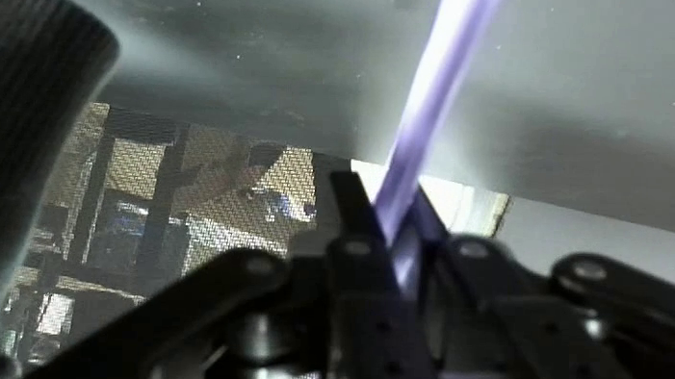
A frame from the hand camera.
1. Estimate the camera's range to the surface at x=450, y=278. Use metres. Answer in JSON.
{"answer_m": 0.126}
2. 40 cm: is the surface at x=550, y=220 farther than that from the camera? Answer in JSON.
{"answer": true}
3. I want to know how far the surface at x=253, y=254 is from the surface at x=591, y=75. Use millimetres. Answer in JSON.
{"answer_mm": 323}
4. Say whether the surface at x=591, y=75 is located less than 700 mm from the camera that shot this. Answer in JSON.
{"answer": true}
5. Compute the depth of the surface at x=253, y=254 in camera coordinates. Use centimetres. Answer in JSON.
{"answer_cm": 12.2}
